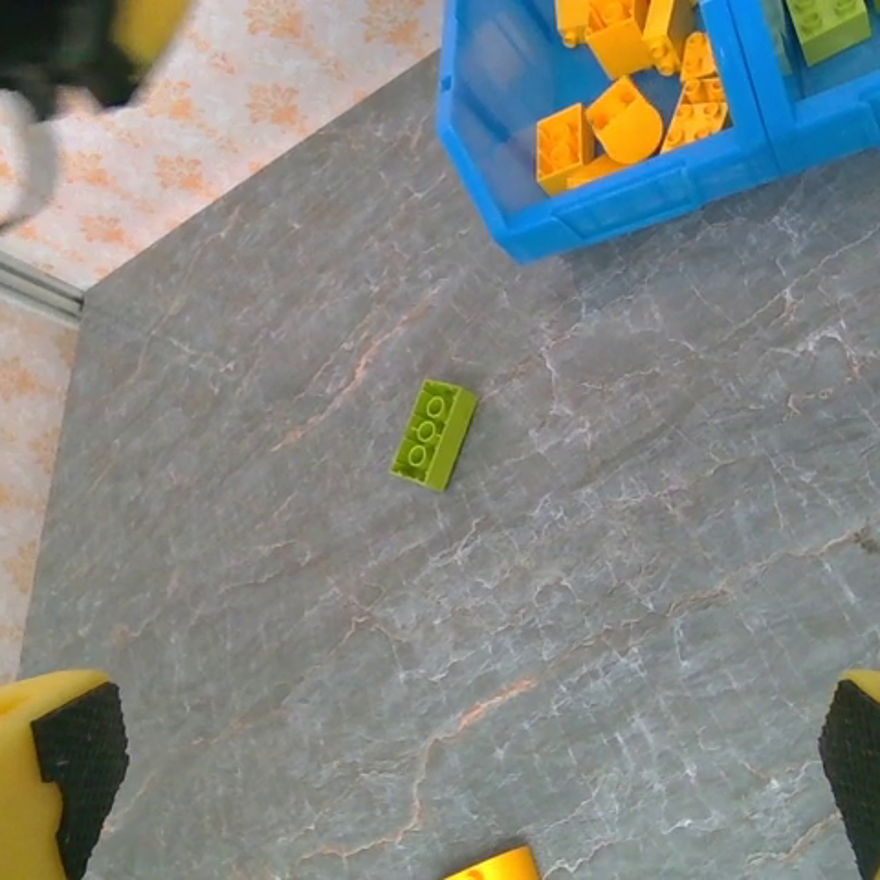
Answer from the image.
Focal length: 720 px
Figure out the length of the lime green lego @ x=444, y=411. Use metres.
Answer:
0.065 m
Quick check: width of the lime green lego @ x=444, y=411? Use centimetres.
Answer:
3.8 cm
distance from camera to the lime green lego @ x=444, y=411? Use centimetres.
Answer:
44.0 cm
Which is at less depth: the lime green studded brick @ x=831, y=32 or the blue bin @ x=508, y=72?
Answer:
The lime green studded brick
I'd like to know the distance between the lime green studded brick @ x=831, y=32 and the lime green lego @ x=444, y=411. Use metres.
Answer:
0.290 m
